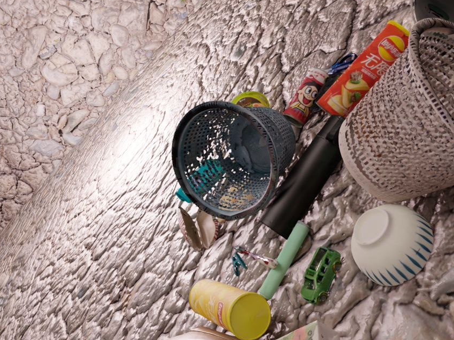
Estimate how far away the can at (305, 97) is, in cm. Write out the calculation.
Edge pixels: (323, 70), (291, 123)
Actual size across the view ≈ 13.9 cm
Size in the image = √((323 - 291)² + (123 - 70)²) = 62 px
Focal length ≈ 490 px
Distance = focal length · actual size / size in the image = 490 · 13.9 / 62 = 109.9 cm
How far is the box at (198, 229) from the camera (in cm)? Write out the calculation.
Edge pixels: (199, 210), (199, 250)
Actual size across the view ≈ 9.3 cm
Size in the image = 250 - 210 = 40 px
Distance = focal length · actual size / size in the image = 490 · 9.3 / 40 = 113.9 cm
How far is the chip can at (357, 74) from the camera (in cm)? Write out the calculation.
Edge pixels: (404, 27), (327, 113)
Actual size across the view ≈ 22.5 cm
Size in the image = √((404 - 327)² + (113 - 27)²) = 115 px
Distance = focal length · actual size / size in the image = 490 · 22.5 / 115 = 95.9 cm
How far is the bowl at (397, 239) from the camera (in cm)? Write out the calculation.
Edge pixels: (350, 245), (433, 245)
Actual size across the view ≈ 11.6 cm
Size in the image = 433 - 350 = 83 px
Distance = focal length · actual size / size in the image = 490 · 11.6 / 83 = 68.5 cm
